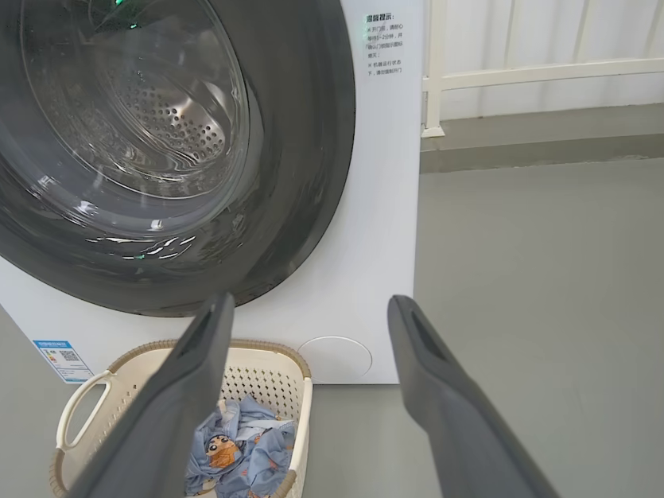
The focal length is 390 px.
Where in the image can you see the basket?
(83, 409)

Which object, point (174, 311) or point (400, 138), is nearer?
point (400, 138)

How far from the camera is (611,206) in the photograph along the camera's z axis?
0.93 meters

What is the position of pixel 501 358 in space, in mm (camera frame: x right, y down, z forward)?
(255, 166, 618)

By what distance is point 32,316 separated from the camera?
52.4 cm

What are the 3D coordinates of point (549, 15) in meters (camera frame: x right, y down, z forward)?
(0.580, -0.622, 1.068)

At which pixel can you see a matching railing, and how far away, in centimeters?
(585, 67), 110.4 centimeters

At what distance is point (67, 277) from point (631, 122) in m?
1.41

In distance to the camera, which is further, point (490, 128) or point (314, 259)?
point (490, 128)

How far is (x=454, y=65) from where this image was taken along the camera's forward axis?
1146 mm

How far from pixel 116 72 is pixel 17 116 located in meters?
0.12

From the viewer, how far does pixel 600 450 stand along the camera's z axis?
49.5 centimetres

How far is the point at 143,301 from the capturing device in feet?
1.47

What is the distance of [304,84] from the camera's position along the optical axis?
0.31 m

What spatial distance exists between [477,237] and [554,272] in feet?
0.55

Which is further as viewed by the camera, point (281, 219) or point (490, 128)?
point (490, 128)

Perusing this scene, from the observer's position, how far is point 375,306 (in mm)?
486

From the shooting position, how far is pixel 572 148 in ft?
3.62

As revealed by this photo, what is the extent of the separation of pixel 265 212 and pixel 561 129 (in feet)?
3.59
